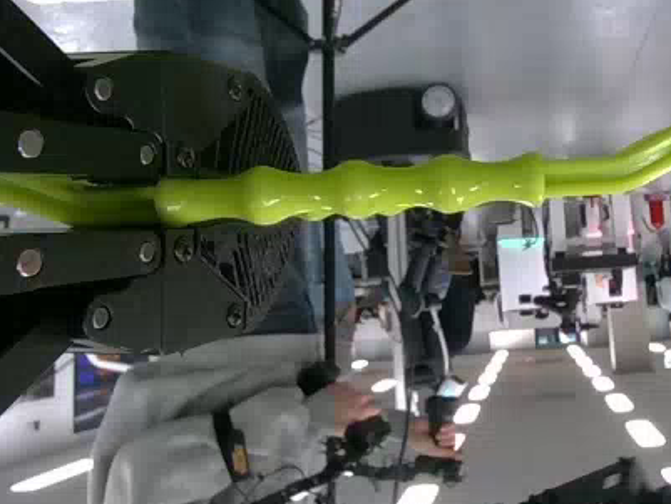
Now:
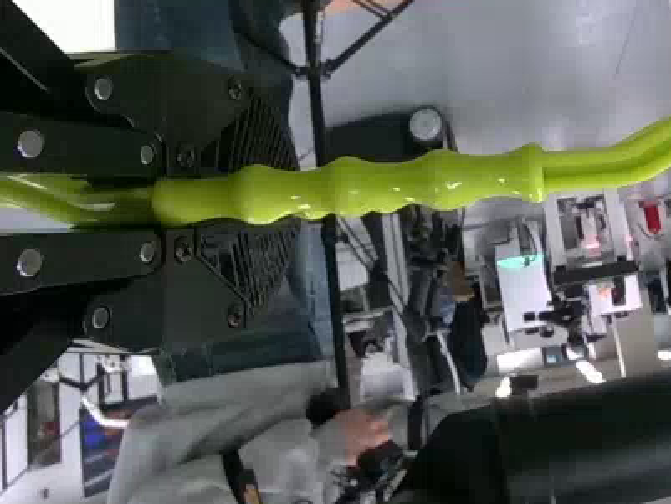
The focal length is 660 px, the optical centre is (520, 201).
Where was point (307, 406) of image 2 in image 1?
[298, 375]
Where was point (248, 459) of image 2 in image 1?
[238, 421]
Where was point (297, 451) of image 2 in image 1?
[286, 417]
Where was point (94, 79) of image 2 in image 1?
on the gripper
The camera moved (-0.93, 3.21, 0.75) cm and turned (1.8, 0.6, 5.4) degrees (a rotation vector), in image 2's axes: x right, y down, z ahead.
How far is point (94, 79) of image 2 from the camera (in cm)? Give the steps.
Same point in image 1: it moves with the camera, so can't triangulate
Depth by eye: about 14.2 cm
